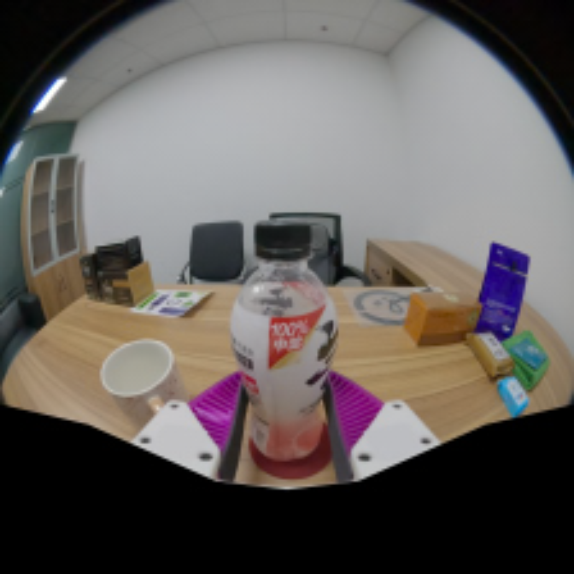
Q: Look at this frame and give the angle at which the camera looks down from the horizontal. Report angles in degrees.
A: 22°
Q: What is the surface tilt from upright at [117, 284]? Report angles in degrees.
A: 1°
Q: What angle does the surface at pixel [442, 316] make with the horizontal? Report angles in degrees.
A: 85°
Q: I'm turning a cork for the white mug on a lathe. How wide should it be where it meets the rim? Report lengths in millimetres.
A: 85 millimeters
